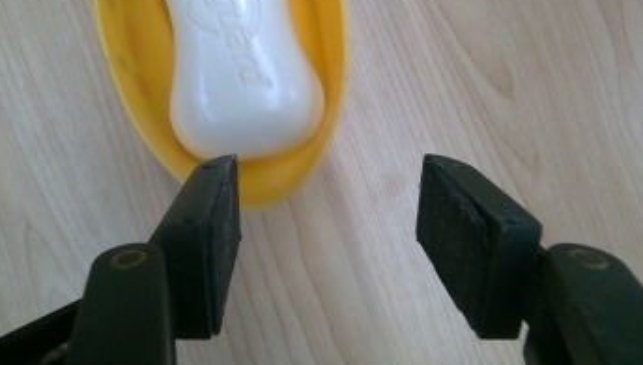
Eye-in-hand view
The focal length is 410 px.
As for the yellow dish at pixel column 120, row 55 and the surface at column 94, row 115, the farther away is the surface at column 94, row 115.
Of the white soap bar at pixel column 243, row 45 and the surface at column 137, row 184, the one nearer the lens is the white soap bar at pixel column 243, row 45.
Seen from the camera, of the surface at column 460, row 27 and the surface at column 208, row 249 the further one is the surface at column 460, row 27.
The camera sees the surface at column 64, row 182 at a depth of 17 cm.
